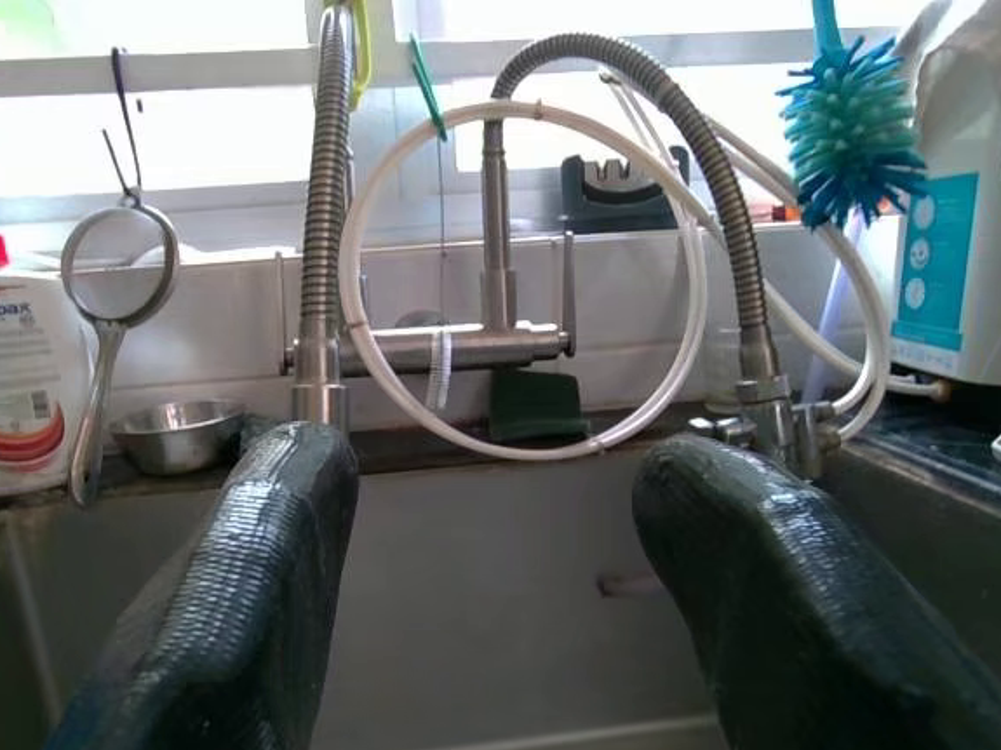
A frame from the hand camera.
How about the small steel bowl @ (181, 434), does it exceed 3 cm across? yes
